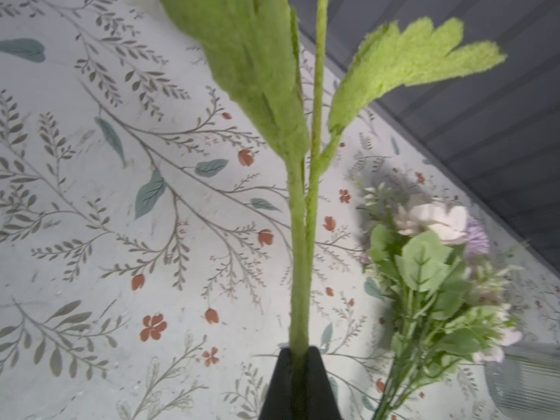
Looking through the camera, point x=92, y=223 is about 0.19 m away.
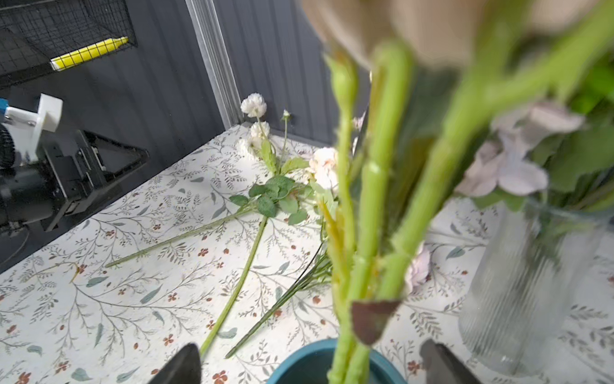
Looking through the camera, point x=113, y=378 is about 0.38 m away.
